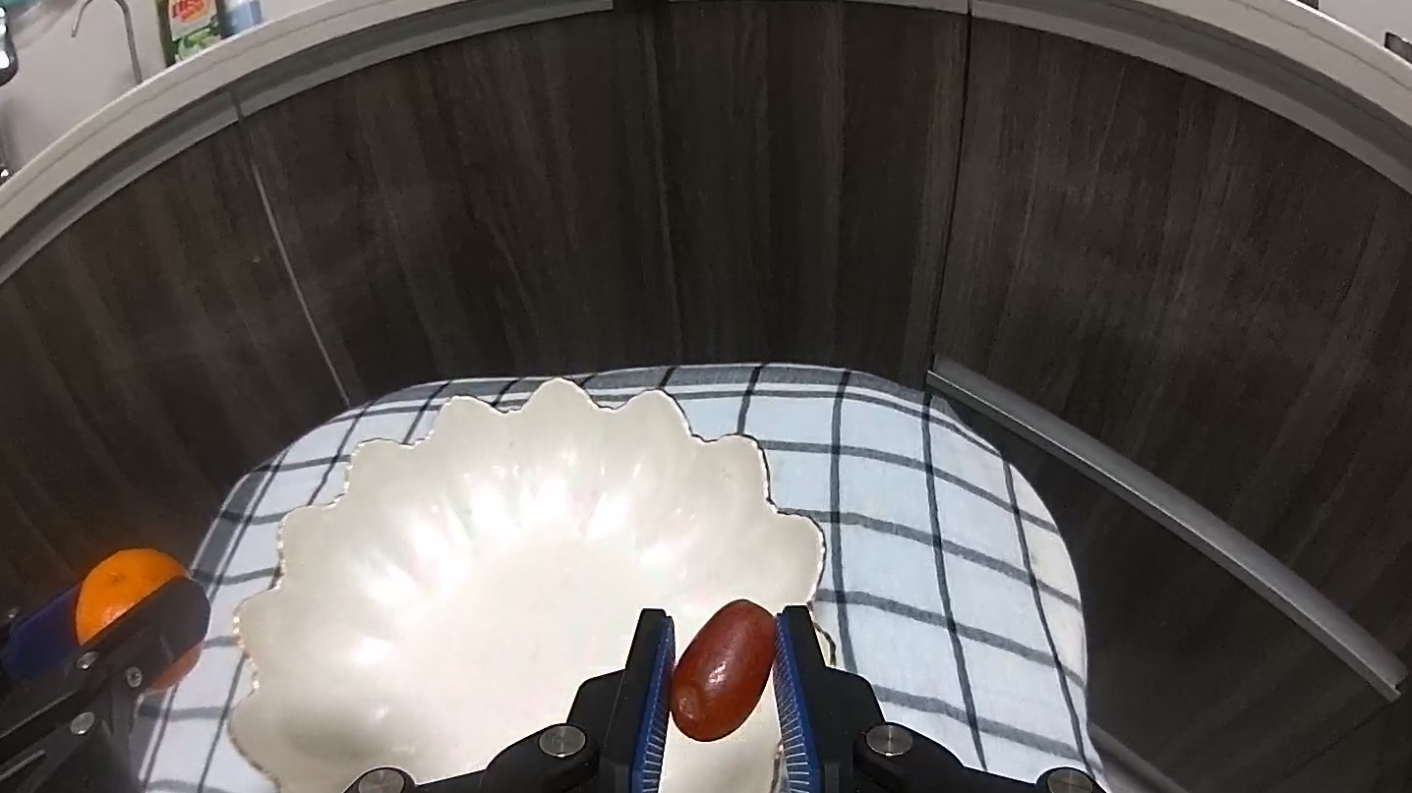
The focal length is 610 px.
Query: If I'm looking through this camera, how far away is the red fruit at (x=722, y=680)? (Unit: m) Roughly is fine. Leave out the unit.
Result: 0.11
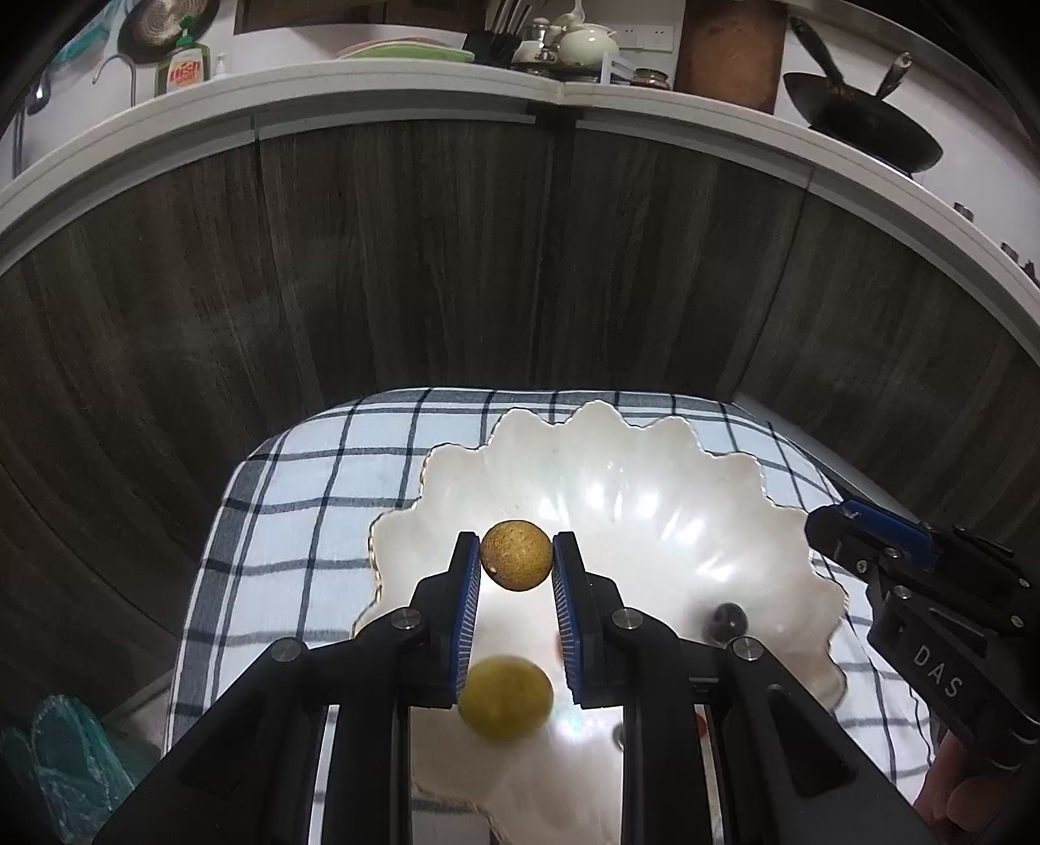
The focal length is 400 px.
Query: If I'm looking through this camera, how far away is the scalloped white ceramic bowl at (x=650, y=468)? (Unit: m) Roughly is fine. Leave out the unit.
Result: 0.28
